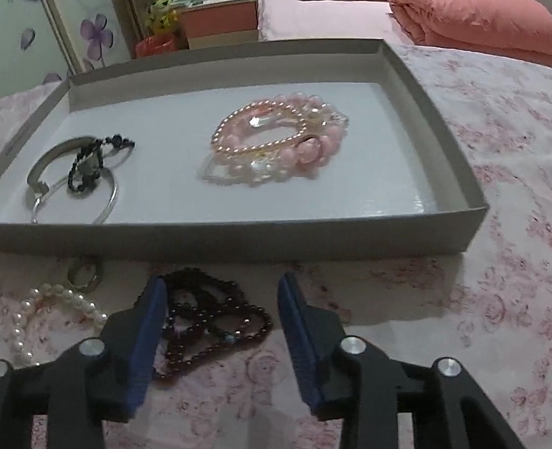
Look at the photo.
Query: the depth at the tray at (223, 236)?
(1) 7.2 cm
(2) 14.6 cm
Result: (2)
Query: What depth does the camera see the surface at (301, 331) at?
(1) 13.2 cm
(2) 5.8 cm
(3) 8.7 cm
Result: (3)
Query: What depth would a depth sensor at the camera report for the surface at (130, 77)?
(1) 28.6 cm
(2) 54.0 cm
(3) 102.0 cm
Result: (1)
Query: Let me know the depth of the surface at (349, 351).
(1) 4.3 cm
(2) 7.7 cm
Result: (2)
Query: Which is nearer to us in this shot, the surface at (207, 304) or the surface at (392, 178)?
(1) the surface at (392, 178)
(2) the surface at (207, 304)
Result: (2)
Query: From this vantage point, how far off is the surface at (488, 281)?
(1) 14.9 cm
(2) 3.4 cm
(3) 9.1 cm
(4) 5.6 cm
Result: (1)
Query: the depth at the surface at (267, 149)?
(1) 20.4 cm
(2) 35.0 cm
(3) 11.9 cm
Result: (1)
